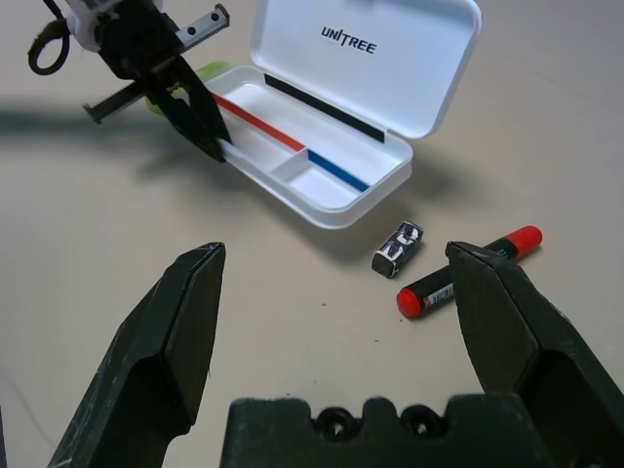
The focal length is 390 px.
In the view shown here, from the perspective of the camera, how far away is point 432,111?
0.838ft

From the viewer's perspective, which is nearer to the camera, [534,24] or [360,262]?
[360,262]

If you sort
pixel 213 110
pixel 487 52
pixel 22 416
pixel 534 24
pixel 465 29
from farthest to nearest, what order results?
pixel 534 24 → pixel 487 52 → pixel 213 110 → pixel 465 29 → pixel 22 416

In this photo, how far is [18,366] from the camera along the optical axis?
20.7cm

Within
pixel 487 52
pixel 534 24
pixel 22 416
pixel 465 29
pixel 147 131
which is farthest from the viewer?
pixel 534 24

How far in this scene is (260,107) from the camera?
0.332m

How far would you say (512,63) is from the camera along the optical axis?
1.581ft

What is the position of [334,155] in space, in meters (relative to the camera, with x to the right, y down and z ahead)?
(0.022, -0.059, 0.287)

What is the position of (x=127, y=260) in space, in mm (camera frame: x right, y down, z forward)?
(-119, 18, 256)

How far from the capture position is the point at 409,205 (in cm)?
30.1

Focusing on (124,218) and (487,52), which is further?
(487,52)

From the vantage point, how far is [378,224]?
0.941 feet

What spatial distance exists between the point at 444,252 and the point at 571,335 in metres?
0.199

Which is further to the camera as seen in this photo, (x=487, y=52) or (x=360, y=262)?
(x=487, y=52)

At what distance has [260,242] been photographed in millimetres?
270

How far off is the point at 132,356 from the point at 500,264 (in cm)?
8.7

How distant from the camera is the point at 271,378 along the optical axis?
20.7 centimetres

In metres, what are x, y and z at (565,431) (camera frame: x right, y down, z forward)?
(0.049, 0.037, 0.072)

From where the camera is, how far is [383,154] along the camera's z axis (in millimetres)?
283

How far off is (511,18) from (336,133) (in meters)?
0.493

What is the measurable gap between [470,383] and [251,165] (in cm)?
18.9

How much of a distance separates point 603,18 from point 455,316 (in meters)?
0.665
